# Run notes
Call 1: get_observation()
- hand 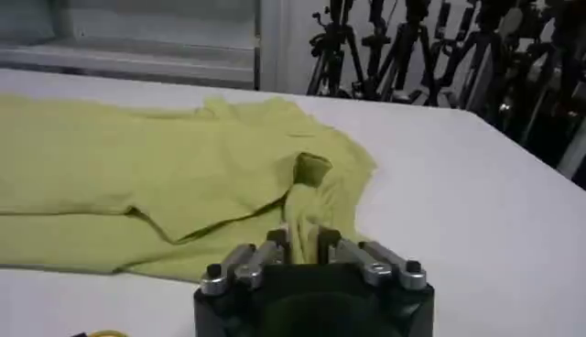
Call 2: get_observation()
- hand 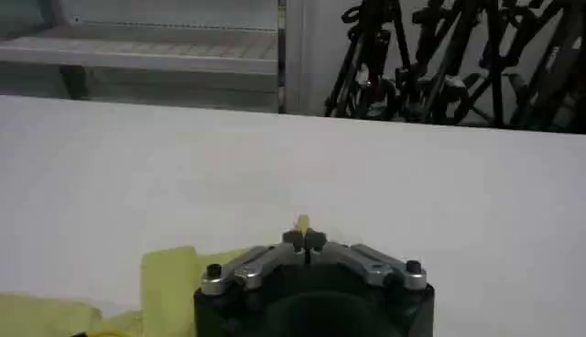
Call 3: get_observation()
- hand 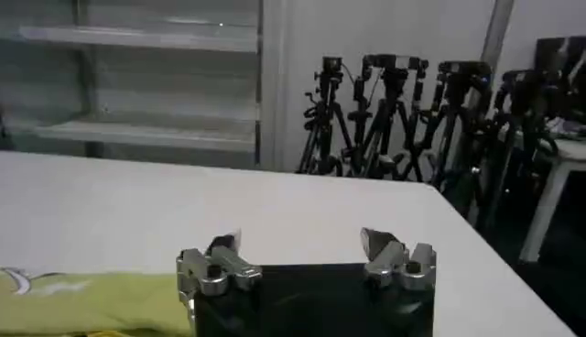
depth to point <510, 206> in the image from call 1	0.266 meters.
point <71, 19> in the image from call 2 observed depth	1.009 meters.
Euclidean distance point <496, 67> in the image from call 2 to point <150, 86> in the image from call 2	1.253 meters.
